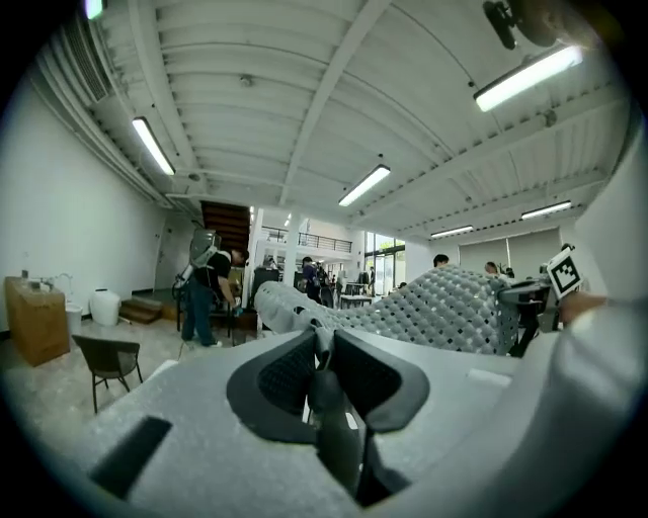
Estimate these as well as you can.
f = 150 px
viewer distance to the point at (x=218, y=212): 3.31m
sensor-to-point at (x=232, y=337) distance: 2.20m
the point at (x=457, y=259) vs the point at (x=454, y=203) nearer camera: The point at (x=454, y=203)
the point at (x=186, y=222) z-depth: 3.74m
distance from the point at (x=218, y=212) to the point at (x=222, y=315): 2.45m
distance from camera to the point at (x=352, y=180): 2.54m
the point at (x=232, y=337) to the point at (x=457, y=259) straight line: 6.29m
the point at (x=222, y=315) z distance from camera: 2.51m
